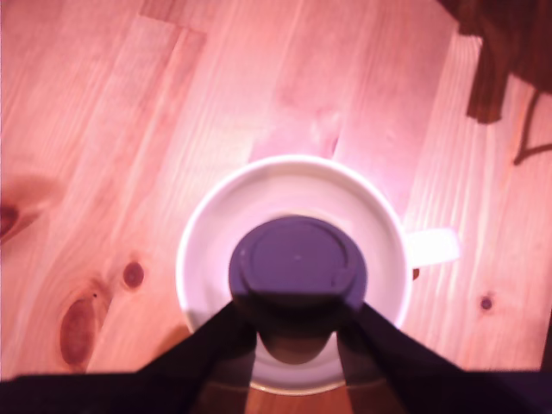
[INFO] point (524, 309) distance to camera (centimeters): 21
[INFO] point (341, 139) observed depth (centimeters): 23
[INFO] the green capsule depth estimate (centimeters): Green capsule not found.
[INFO] distant one of point (80, 289), the dark coffee capsule: point (80, 289)
